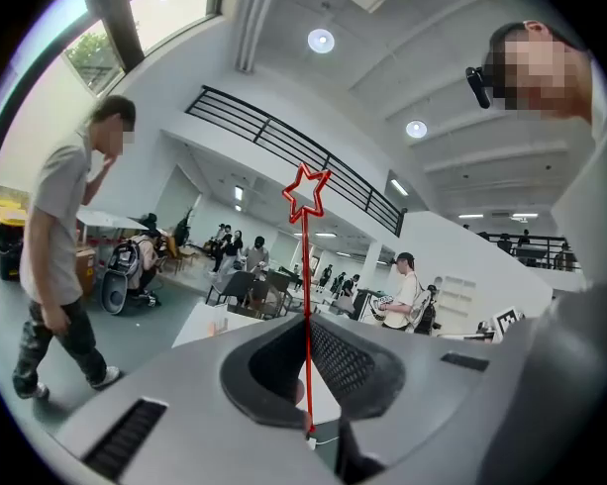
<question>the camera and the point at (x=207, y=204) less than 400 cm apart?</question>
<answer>no</answer>
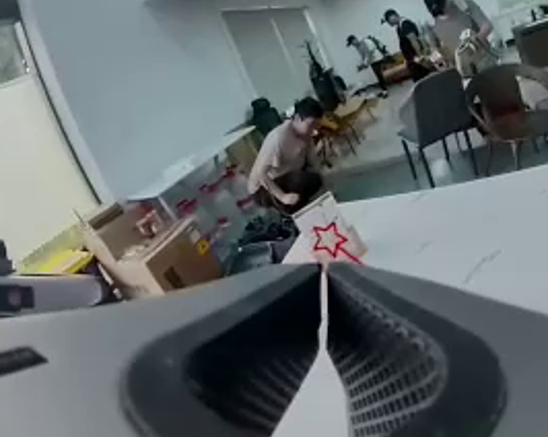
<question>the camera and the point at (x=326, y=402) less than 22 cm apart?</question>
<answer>no</answer>
